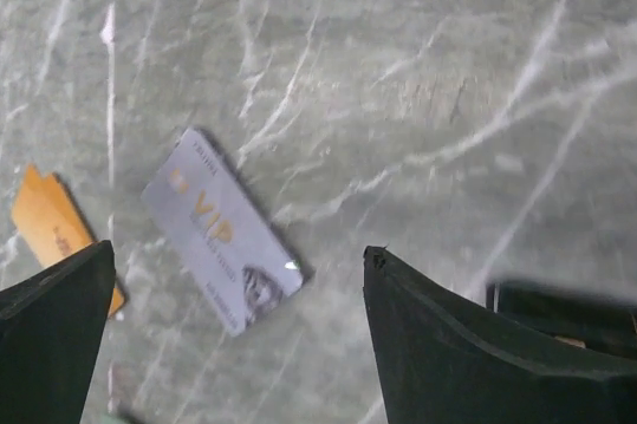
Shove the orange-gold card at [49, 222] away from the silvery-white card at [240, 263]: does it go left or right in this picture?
left
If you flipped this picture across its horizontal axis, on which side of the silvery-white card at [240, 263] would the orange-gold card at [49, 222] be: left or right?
left
